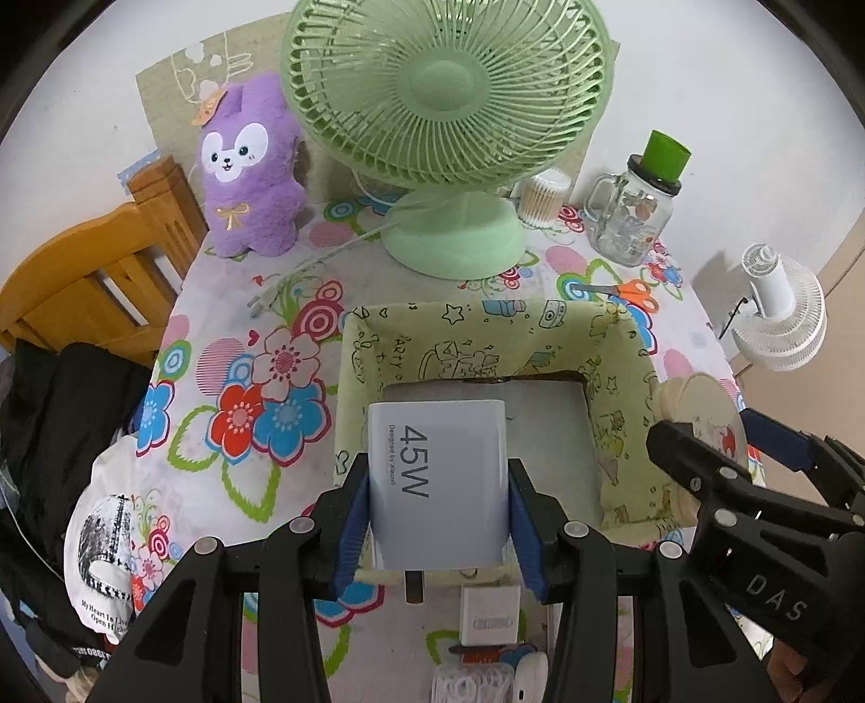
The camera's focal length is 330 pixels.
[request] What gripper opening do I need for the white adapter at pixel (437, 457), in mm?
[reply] Close to 42 mm.
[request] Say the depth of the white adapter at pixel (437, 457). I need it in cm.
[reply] It's about 9.9 cm away.
